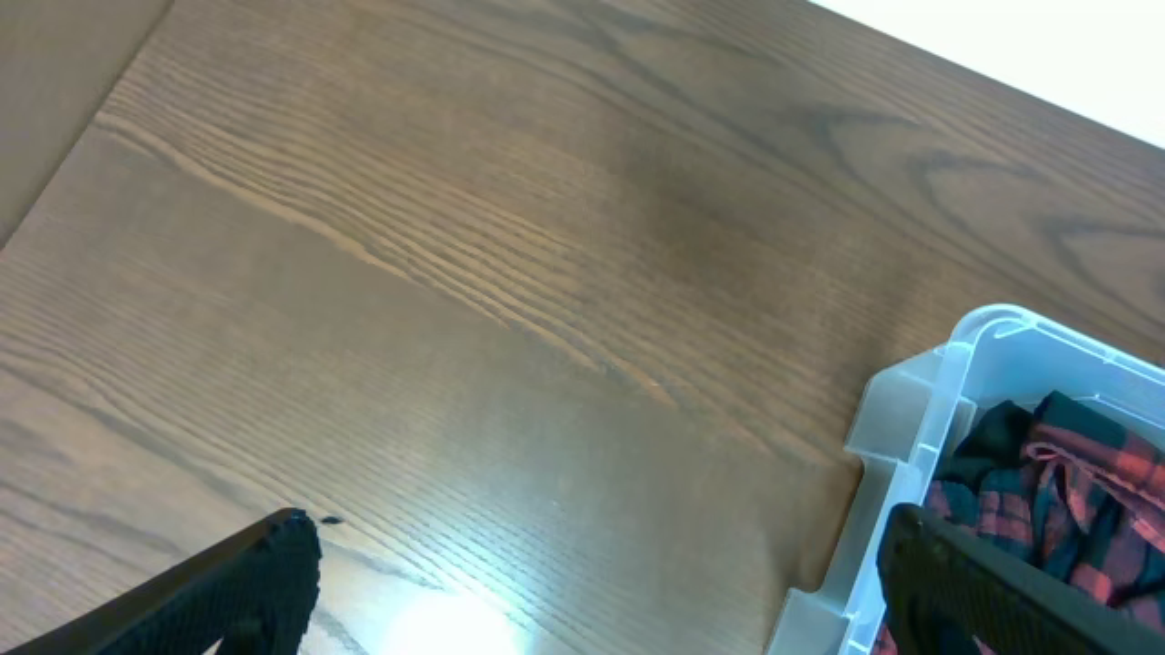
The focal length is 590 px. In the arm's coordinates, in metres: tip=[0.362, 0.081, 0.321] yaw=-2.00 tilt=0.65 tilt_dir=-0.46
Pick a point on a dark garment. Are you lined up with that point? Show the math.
Dark garment: pixel (1049, 483)
Going straight down, the gripper lands at: (573, 466)
Error right in the picture ≈ 0.272 m
Error up in the picture ≈ -0.005 m
Picture right, in the arm's axes = (cos(yaw), sin(yaw)) = (cos(-2.00), sin(-2.00)) = (-0.416, -0.909)
Picture up, in the arm's axes = (-sin(yaw), cos(yaw)) = (0.909, -0.416)
Move = error right × picture right + error up × picture up = 0.272 × (-0.416, -0.909) + (-0.005) × (0.909, -0.416) = (-0.118, -0.245) m
Target = tip + move = (0.362, 0.081) + (-0.118, -0.245) = (0.244, -0.164) m
Length of the move = √((-0.118)² + (-0.245)²) = 0.272 m
Lined up (within 0.02 m)? 0.272 ≥ 0.02, so no
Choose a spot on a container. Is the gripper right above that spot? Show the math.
Container: pixel (1013, 357)
Going straight down, the gripper lands at: (573, 466)
Error right in the picture ≈ 0.247 m
Error up in the picture ≈ 0.064 m
Picture right, in the arm's axes = (cos(yaw), sin(yaw)) = (cos(-2.00), sin(-2.00)) = (-0.416, -0.909)
Picture up, in the arm's axes = (-sin(yaw), cos(yaw)) = (0.909, -0.416)
Move = error right × picture right + error up × picture up = 0.247 × (-0.416, -0.909) + 0.064 × (0.909, -0.416) = (-0.045, -0.251) m
Target = tip + move = (0.362, 0.081) + (-0.045, -0.251) = (0.317, -0.170) m
Length of the move = √((-0.045)² + (-0.251)²) = 0.255 m
Lined up (within 0.02 m)? 0.255 ≥ 0.02, so no
